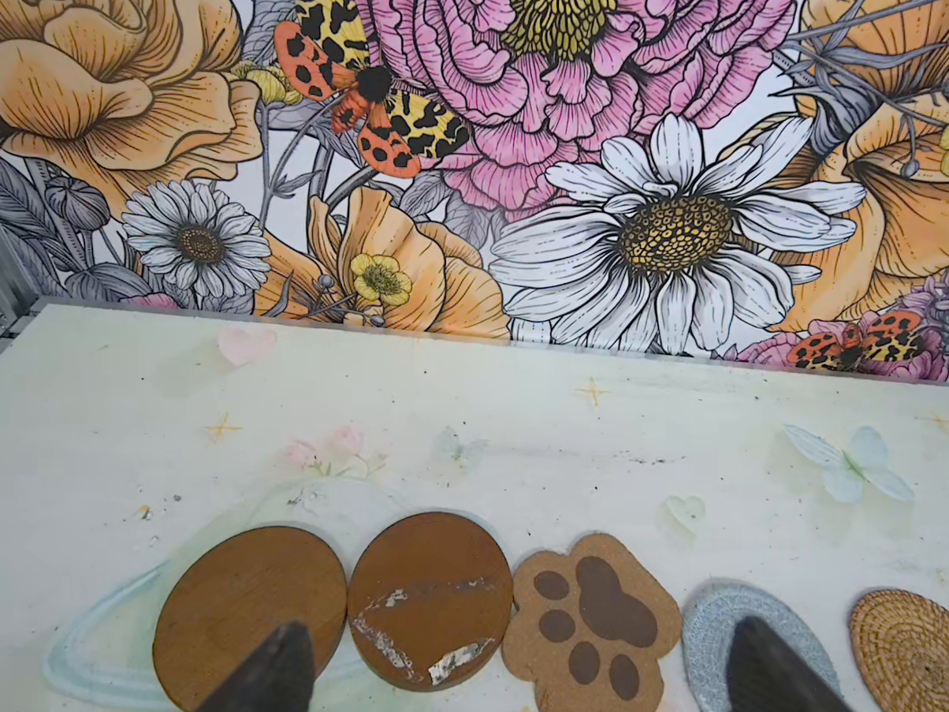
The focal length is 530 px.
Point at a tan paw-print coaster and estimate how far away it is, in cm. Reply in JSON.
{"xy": [592, 631], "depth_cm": 35.7}
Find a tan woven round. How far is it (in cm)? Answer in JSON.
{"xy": [933, 677], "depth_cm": 36.9}
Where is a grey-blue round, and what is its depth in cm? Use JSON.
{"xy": [723, 602], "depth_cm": 38.3}
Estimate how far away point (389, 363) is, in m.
0.512
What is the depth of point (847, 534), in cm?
44.8
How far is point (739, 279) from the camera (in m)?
0.538
